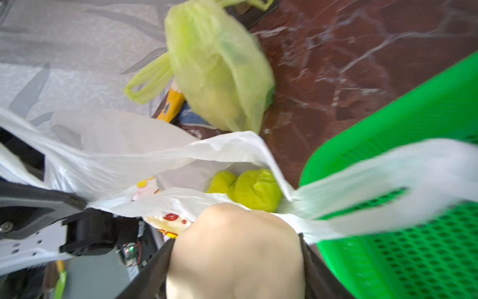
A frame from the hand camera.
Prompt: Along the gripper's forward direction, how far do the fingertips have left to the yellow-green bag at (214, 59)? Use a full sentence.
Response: The yellow-green bag at (214, 59) lies ahead of the gripper tips, along the gripper axis, by 0.233 m.

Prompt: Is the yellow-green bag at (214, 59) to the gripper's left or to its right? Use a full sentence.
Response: The lateral correction needed for the yellow-green bag at (214, 59) is to the left.

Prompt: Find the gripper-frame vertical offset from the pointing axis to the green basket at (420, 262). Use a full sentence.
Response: Aligning the fingers with the green basket, as seen in the wrist camera, takes a vertical move of 0.103 m down.

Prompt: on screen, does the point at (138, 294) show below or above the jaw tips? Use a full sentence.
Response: The point at (138, 294) appears below the jaw tips in the picture.

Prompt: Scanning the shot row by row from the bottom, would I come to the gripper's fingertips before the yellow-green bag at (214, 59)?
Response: Yes.

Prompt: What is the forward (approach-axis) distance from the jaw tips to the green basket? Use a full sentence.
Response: In the pointing direction, the distance still to close between the jaws and the green basket is 0.057 m.

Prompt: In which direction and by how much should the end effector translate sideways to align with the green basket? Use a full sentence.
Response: The lateral shift required before the jaws line up with the green basket is 0.212 m right.

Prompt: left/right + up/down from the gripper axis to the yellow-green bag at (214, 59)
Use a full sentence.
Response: Aligning the claw with the yellow-green bag at (214, 59) in gripper coordinates takes 0.032 m left and 0.089 m up.

